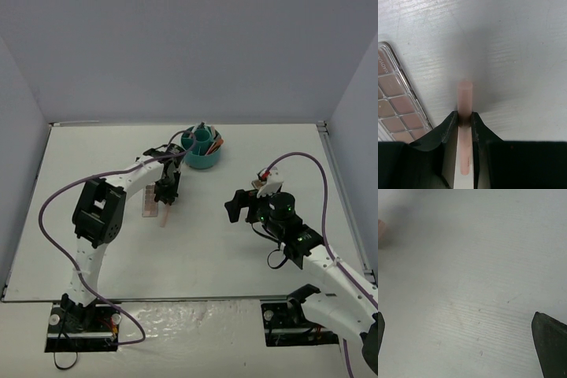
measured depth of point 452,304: 31.4 cm
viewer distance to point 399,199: 38.8 cm
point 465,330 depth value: 30.0 cm
